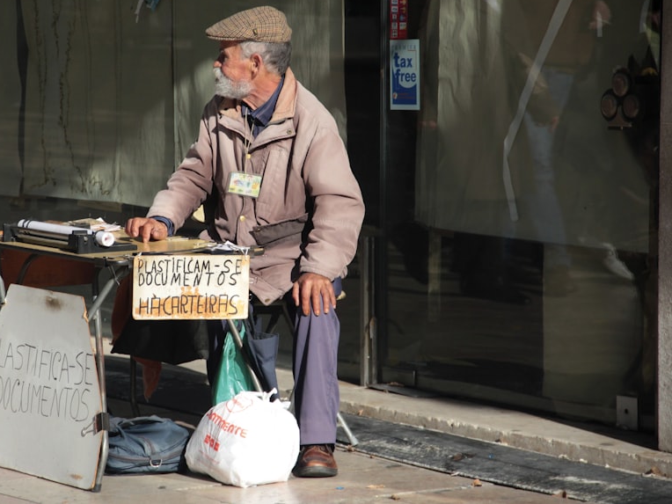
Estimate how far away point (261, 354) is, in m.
11.000
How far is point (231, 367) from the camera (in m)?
11.125
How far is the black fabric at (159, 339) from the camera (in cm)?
1165.6
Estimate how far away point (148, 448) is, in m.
10.906
